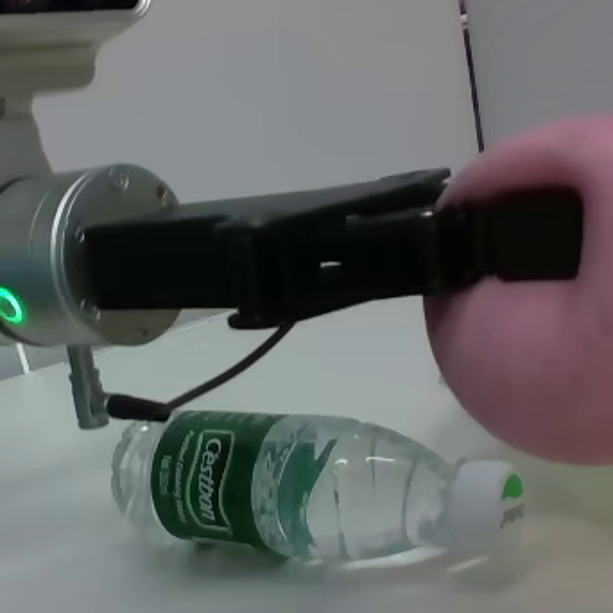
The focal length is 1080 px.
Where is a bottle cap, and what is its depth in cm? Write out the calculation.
Location: (486, 493)
Edges: (484, 461), (484, 552)
Span in the image = 552 − 461 = 91 px
True span ≈ 3.4 cm
Depth = focal length × true span / span in the image = 1080 × 3.4 / 91 = 40.4 cm
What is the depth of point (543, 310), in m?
0.276
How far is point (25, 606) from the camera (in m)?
0.484
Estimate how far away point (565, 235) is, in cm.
27.1
